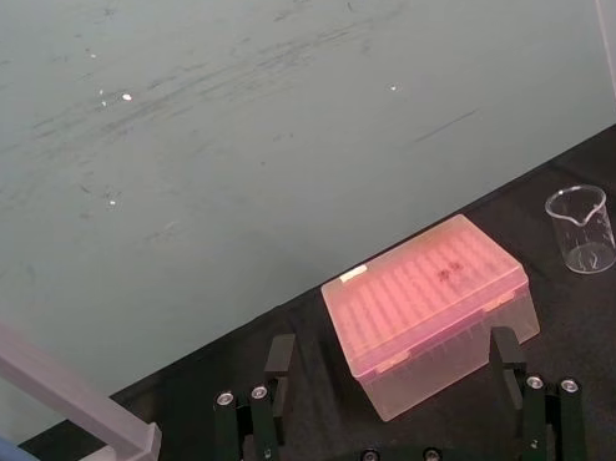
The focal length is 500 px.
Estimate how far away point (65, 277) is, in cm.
61.6
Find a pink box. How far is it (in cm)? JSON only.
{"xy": [423, 299], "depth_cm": 31.0}
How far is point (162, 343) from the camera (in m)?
0.681
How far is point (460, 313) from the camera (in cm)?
29.0
